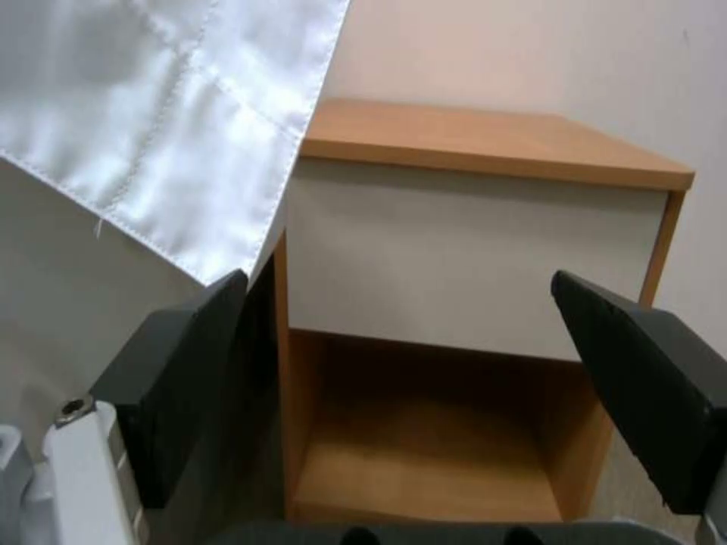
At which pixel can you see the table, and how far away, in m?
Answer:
(x=470, y=227), 0.359 m
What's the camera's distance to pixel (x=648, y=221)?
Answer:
Pixel (x=648, y=221) lies at roughly 0.342 m from the camera.
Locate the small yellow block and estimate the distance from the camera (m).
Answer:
No small yellow block in view, so I can't say.
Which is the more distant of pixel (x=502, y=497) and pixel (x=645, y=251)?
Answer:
Of pixel (x=502, y=497) and pixel (x=645, y=251), the one farther from the camera is pixel (x=502, y=497).
